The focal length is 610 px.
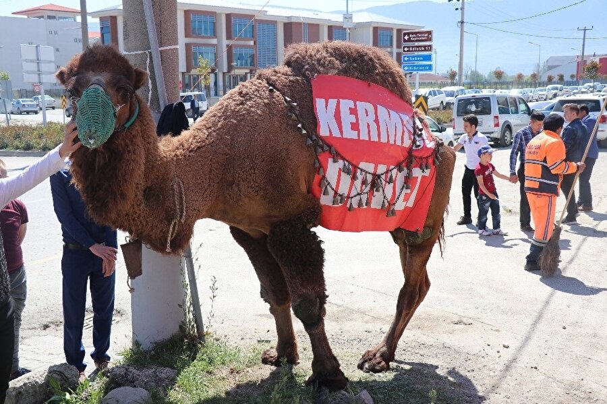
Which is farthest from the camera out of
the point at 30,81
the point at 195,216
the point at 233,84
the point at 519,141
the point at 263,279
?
the point at 233,84

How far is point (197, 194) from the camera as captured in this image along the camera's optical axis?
3912 mm

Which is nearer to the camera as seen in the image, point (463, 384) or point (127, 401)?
point (127, 401)

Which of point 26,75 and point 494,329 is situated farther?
point 26,75

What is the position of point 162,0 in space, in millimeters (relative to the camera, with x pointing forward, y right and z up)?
(4996, -1143, 1639)

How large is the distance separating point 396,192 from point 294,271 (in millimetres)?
1137

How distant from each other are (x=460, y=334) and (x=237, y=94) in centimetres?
328

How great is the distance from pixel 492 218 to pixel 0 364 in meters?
8.49

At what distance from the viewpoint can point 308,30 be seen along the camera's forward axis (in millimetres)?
59938

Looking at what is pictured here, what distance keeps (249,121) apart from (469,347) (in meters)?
3.05

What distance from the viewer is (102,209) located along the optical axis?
3.51m

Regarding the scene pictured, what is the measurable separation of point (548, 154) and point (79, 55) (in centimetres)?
673

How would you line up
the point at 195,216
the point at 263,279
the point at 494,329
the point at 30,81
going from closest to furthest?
the point at 195,216
the point at 263,279
the point at 494,329
the point at 30,81

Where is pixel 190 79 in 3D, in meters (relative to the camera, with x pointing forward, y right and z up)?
(59.94, -11.01, 11.90)

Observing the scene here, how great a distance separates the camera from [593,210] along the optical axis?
1212 centimetres

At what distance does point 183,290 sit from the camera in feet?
17.7

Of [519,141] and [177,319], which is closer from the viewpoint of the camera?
[177,319]

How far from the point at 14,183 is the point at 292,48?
232 cm

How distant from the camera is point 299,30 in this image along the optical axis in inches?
2397

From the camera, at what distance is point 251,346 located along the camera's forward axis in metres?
5.57

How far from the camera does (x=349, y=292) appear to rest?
7176 millimetres

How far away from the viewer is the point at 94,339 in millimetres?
5164

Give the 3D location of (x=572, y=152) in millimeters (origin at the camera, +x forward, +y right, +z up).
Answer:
(11445, 5003, 916)
